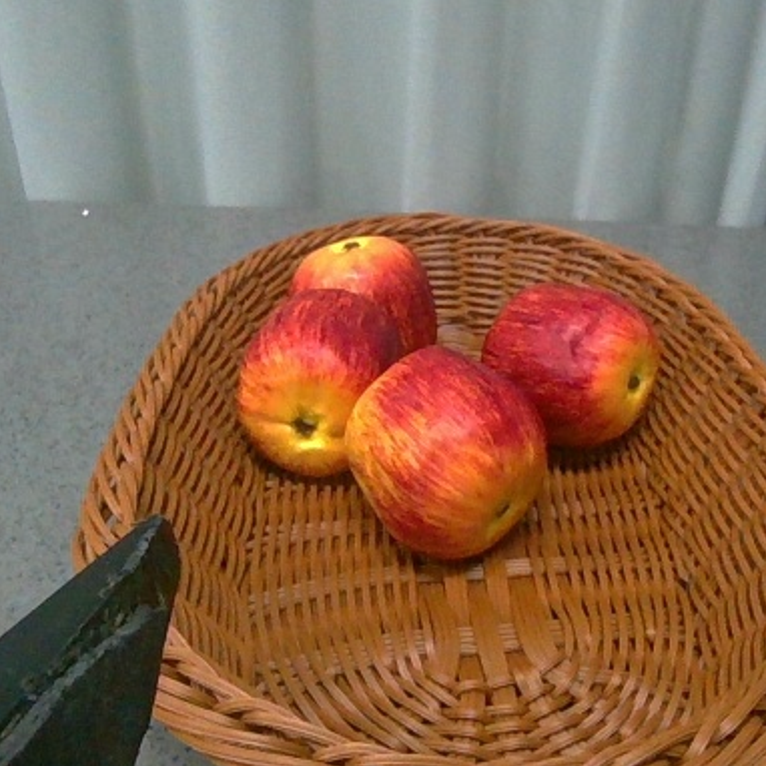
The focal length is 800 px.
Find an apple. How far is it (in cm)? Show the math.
Pixel: (444, 438)
Edges: (381, 375), (510, 526)
Size in the image = √((510 − 381)² + (526 − 375)²) = 199 px
Physical size ≈ 6.8 cm
Distance = focal length × physical size ÷ size in the image = 800 × 6.8 ÷ 199 = 27.3 cm
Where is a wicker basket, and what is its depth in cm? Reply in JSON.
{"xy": [614, 670], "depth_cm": 24.9}
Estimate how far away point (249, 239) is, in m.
0.597
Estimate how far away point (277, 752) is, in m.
0.163
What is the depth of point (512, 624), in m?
0.267
